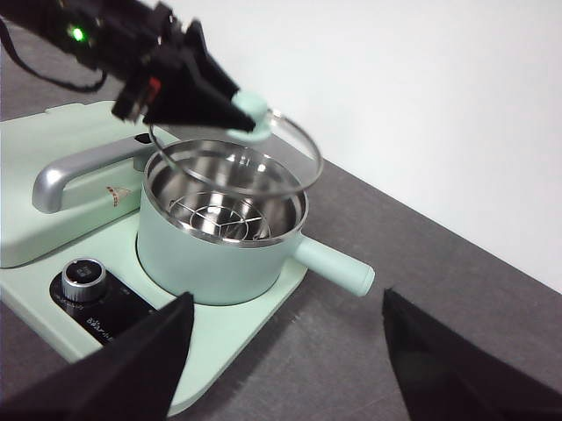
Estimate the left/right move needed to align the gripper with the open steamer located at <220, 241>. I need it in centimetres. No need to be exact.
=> left by 5
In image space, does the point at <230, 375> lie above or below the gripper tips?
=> below
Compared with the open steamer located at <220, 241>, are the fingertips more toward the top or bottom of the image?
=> bottom
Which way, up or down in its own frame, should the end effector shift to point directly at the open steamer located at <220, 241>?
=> down
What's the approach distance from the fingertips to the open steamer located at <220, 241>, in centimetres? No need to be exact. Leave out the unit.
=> 18
